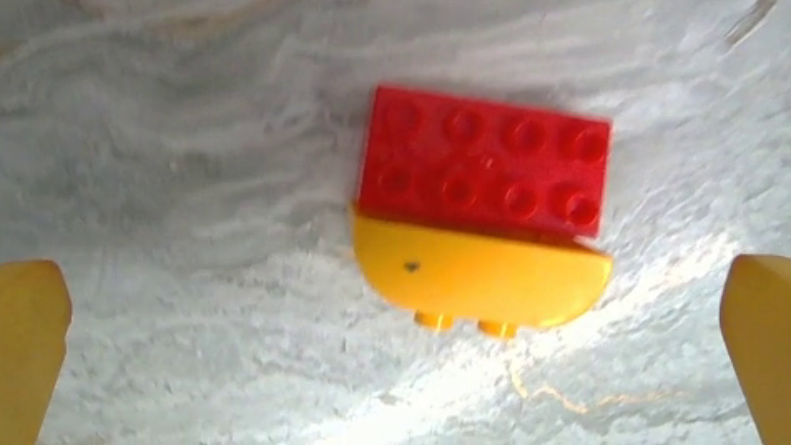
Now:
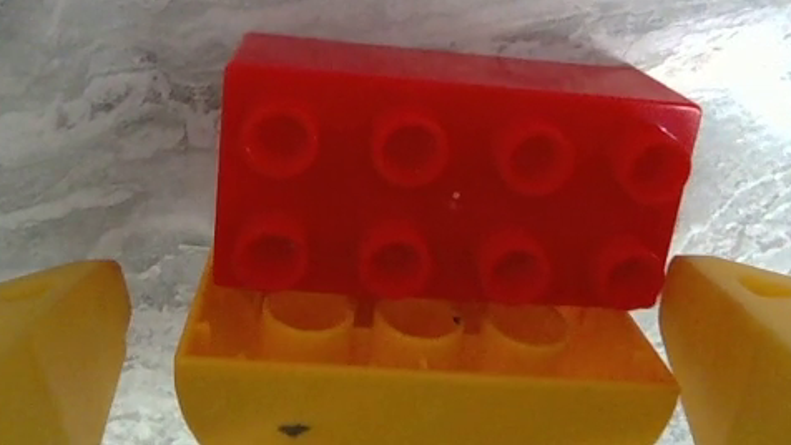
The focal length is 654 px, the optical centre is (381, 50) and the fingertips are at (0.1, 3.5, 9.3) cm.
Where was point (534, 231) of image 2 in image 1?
[531, 182]
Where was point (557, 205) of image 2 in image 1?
[542, 168]
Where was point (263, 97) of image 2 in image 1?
[393, 101]
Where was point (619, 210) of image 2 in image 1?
[575, 172]
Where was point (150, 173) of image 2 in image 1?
[312, 163]
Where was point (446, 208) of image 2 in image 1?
[484, 167]
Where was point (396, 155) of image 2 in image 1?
[460, 134]
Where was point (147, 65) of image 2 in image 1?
[318, 99]
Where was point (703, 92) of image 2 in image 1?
[621, 130]
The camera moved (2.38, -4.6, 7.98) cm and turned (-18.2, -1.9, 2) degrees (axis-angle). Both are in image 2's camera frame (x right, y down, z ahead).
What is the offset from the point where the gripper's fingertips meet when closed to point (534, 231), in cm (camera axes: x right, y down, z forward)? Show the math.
Same point in image 1: (531, 182)
Lens distortion: small
With the camera's turn undone = (531, 182) rotated by (18.2, 1.9, -2) degrees = (553, -33)
Shift in y = -33 - 231 = -264 px
Pixels from centre = -33 - 50 = -83 px
Depth = (focal length * move down - pixels from centre * move ahead) / shift = (654 * (-4.6) - (-83) * 7.98) / (-264) = (-3008.4 - (-662.34)) / (-264) = -2346.06 / (-264) = 8.9 cm
Right of the camera = (x - centre x) * depth / focal length = (534 - 381) * 8.9 / 654 = 2.1 cm
Down from the camera = (y - centre y) * depth / focal length = (231 - 50) * 8.9 / 654 = 2.5 cm
Offset = (right, down, depth) - fingertips = (2.1, 2.5, 8.9) - (0.1, 3.5, 9.3) = (2.0, -1.0, -0.4) cm
Between the fingers? maybe
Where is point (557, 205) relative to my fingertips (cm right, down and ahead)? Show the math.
Same point in image 1: (542, 168)
Lens distortion: small
With the camera's turn undone = (542, 168) rotated by (18.2, 1.9, -2) degrees = (565, -48)
Shift in y = -48 - 205 = -253 px
Pixels from centre = -48 - 50 = -98 px
Depth = (focal length * move down - pixels from centre * move ahead) / shift = (654 * (-4.6) - (-98) * 7.98) / (-253) = (-3008.4 - (-782.04)) / (-253) = -2226.36 / (-253) = 8.8 cm
Right of the camera = (x - centre x) * depth / focal length = (557 - 381) * 8.8 / 654 = 2.4 cm
Down from the camera = (y - centre y) * depth / focal length = (205 - 50) * 8.8 / 654 = 2.1 cm
Offset = (right, down, depth) - fingertips = (2.4, 2.1, 8.8) - (0.1, 3.5, 9.3) = (2.3, -1.4, -0.5) cm
Between the fingers? maybe
